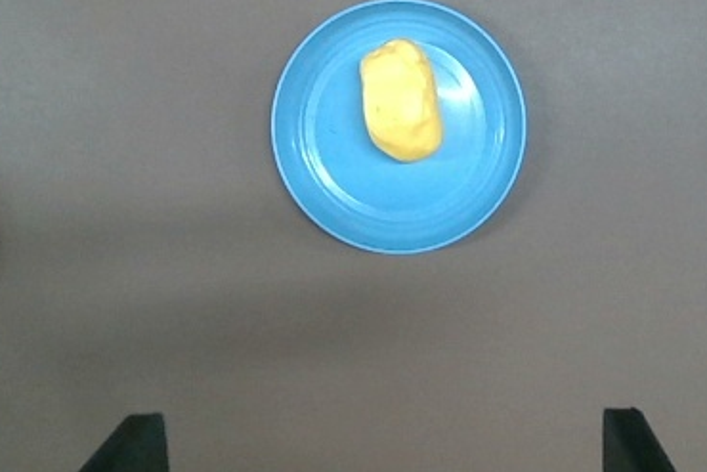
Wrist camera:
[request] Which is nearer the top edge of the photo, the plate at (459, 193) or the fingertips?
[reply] The plate at (459, 193).
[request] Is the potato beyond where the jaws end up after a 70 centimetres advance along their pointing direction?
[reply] No.
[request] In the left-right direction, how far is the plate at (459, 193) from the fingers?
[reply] 3.4 centimetres right.
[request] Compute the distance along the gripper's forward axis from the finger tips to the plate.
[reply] 42.2 centimetres.
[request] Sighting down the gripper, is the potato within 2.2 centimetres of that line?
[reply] No.
